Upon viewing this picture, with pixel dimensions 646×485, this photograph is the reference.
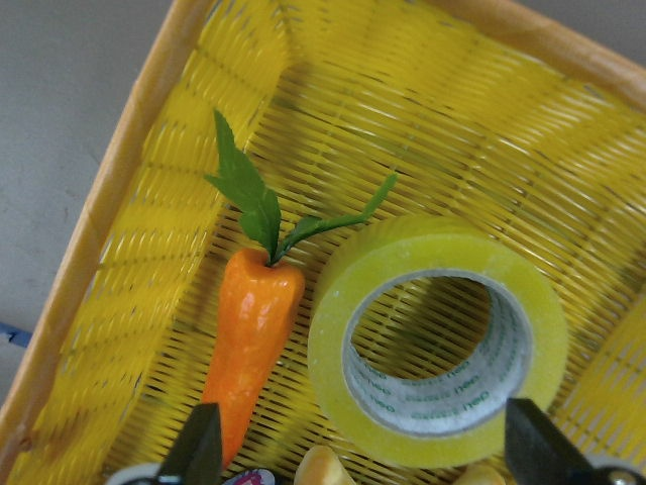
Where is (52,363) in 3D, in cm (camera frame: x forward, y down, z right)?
(18.7, 5.0, -11.1)

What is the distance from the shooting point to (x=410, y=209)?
9.25 inches

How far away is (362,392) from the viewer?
21.6 cm

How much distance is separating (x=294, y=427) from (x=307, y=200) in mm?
127

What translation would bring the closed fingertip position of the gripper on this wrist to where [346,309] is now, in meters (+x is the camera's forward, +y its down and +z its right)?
(0.036, -0.031, -0.003)

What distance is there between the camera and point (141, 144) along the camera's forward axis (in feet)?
0.56

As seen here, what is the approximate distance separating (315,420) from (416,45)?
0.645 feet

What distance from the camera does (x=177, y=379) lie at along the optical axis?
25.4 cm

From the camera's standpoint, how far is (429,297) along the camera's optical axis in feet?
0.80

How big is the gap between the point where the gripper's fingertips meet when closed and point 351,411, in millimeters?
49

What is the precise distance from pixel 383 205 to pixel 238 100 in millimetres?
86

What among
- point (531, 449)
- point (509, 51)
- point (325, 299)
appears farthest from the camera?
point (325, 299)

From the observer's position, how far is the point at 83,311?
18.6cm

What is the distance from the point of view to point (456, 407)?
22.4 cm

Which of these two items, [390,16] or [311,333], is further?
[311,333]

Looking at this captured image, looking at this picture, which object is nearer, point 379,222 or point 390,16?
point 390,16

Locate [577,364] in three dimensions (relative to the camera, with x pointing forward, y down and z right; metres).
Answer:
(0.250, 0.067, 0.133)

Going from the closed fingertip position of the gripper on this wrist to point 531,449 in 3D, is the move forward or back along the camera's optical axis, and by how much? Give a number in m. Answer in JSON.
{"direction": "back", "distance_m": 0.032}

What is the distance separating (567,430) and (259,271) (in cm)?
18.4

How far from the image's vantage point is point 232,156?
8.41 inches

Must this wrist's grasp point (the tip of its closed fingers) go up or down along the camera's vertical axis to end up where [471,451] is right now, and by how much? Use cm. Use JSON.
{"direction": "down", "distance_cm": 3.6}

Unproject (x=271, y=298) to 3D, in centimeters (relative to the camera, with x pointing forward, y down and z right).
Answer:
(20.9, 2.7, -2.6)

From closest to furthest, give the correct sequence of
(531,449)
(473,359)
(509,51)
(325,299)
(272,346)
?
(531,449)
(509,51)
(325,299)
(272,346)
(473,359)

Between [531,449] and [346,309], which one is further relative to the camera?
[346,309]

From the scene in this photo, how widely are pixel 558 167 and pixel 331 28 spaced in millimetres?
128

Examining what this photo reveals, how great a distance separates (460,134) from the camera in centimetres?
22.8

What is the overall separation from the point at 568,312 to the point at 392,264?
11.7 cm
